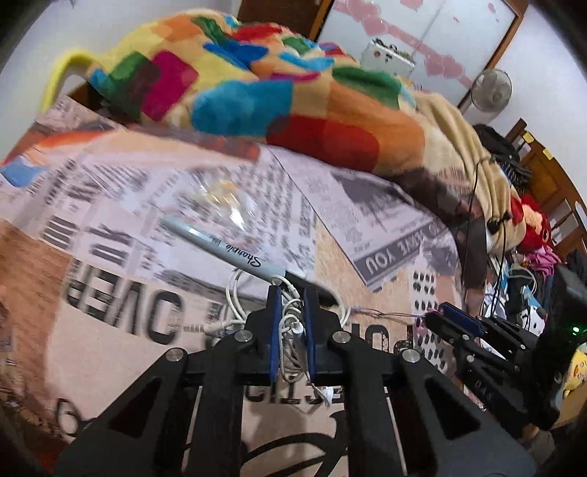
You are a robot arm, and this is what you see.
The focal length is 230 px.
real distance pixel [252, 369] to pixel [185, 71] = 0.471m.
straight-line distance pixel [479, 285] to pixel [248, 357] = 0.421m.
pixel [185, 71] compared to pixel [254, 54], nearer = Pixel [185, 71].
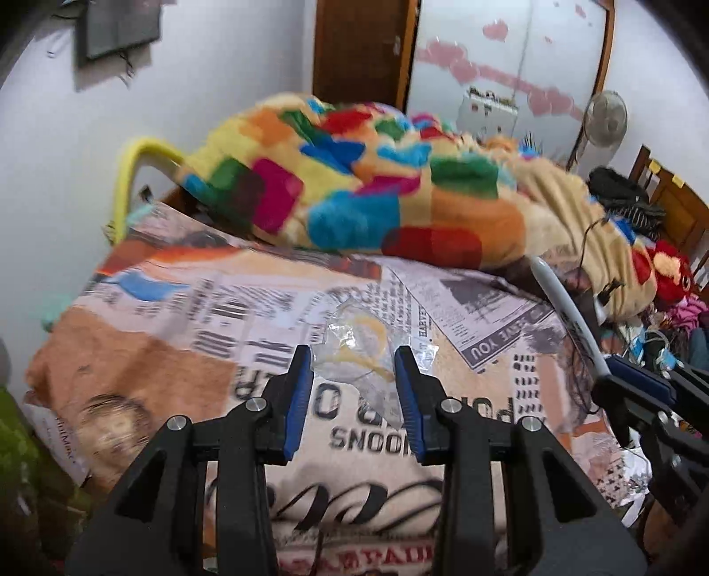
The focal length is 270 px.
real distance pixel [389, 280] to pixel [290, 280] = 0.146m.
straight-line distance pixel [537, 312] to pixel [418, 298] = 0.210m.
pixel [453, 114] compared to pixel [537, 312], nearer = Pixel [537, 312].
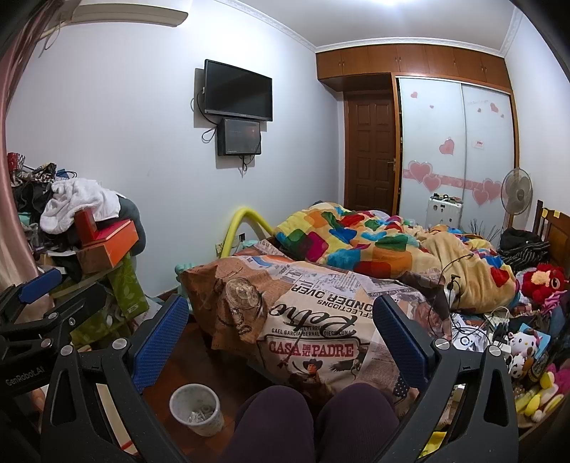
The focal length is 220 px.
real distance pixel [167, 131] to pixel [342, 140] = 2.649m.
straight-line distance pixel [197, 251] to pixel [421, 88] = 2.818m.
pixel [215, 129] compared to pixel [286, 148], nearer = Pixel [215, 129].
